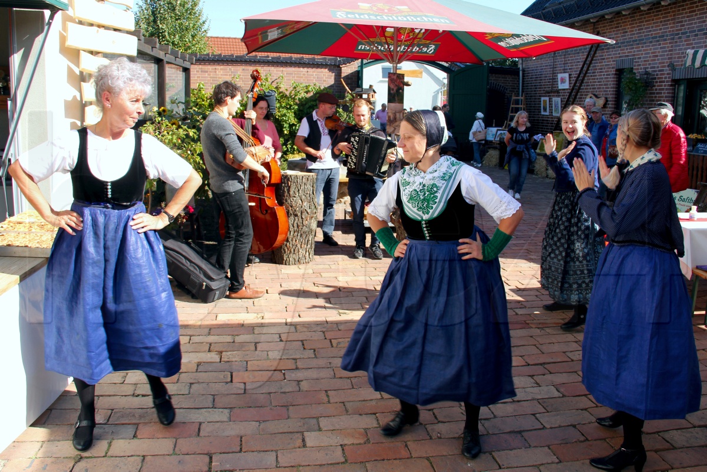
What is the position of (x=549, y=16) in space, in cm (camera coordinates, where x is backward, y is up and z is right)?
(-1500, 547, 489)

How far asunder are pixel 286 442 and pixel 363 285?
2.71 m

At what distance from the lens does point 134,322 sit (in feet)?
8.95

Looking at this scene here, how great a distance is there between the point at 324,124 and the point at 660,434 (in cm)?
468

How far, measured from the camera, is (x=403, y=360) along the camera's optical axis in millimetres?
2656

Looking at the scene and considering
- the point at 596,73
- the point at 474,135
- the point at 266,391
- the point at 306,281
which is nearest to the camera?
the point at 266,391

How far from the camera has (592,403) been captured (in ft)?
10.7

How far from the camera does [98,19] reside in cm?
452

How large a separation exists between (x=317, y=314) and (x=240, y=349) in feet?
2.78

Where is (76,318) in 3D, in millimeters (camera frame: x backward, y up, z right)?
(-2652, -365, -1220)

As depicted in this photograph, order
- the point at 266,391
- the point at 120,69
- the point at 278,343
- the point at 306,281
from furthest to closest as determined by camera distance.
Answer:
1. the point at 306,281
2. the point at 278,343
3. the point at 266,391
4. the point at 120,69

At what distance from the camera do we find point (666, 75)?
450 inches

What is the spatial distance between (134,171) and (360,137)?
3398 millimetres

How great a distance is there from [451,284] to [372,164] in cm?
341

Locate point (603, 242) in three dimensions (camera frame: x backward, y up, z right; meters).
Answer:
(-4.43, -0.05, 1.84)

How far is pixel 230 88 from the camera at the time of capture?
15.0 feet

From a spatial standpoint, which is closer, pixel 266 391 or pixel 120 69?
pixel 120 69

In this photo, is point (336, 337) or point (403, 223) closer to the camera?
point (403, 223)

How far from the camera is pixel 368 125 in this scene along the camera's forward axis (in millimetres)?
5992

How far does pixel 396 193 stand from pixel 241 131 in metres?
2.79

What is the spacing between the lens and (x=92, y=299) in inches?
104

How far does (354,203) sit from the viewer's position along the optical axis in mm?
6262

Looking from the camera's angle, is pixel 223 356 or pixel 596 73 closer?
pixel 223 356
